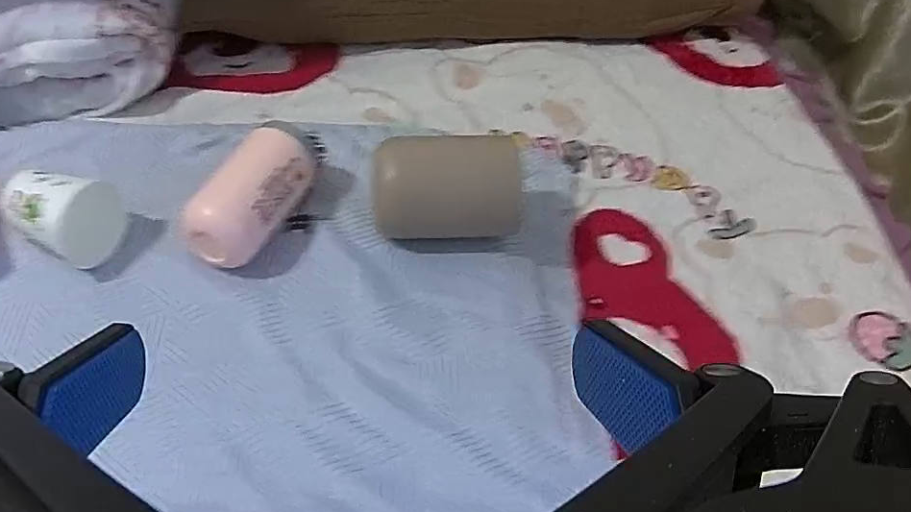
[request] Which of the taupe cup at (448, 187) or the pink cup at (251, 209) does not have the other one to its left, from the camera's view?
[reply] the pink cup
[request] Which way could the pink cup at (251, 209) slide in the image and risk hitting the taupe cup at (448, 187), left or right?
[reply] right
